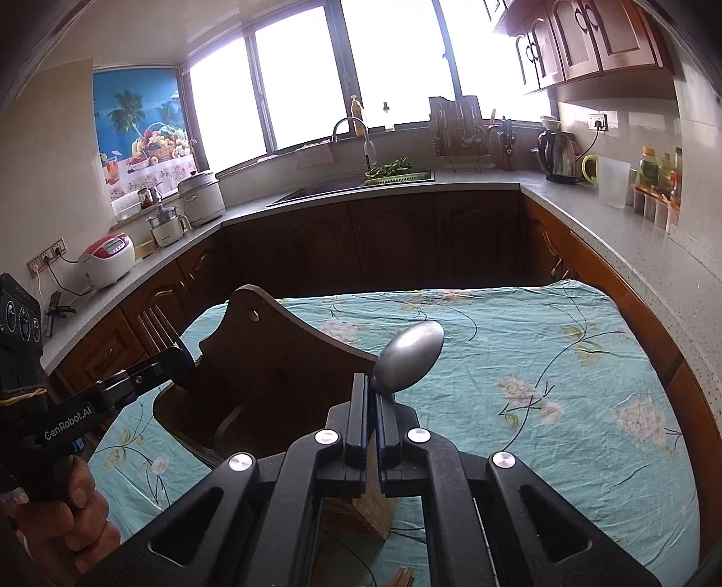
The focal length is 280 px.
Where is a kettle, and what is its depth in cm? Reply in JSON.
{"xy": [555, 153], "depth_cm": 83.2}
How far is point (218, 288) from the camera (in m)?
1.28
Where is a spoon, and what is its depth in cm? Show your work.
Position in the image: (412, 351)
Edge pixels: (375, 390), (440, 325)
Size in the image = √((440 - 375)² + (390 - 325)²) = 92 px
Actual size ≈ 3.8 cm
Depth = focal length × actual size / size in the image = 280 × 3.8 / 92 = 11.6 cm
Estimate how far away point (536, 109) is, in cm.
114.8
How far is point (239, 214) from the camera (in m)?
1.31
